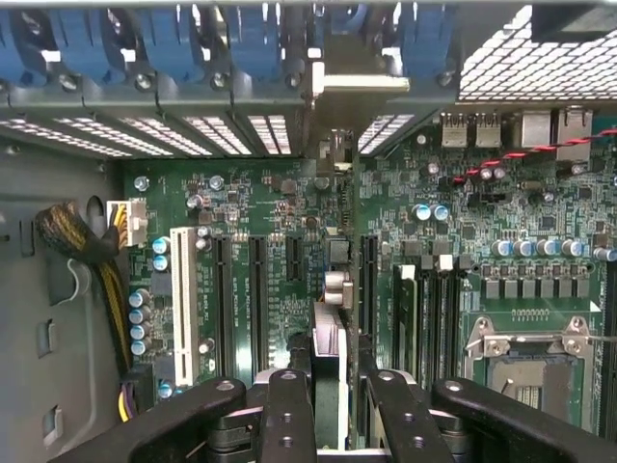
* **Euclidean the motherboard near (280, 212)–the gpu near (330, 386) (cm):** 11.2
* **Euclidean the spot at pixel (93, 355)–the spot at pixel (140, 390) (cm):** 3.0
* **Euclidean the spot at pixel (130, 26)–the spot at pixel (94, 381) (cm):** 17.4
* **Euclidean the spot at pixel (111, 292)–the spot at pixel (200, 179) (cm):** 7.6
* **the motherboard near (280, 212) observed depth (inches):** 8.4
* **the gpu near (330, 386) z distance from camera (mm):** 122
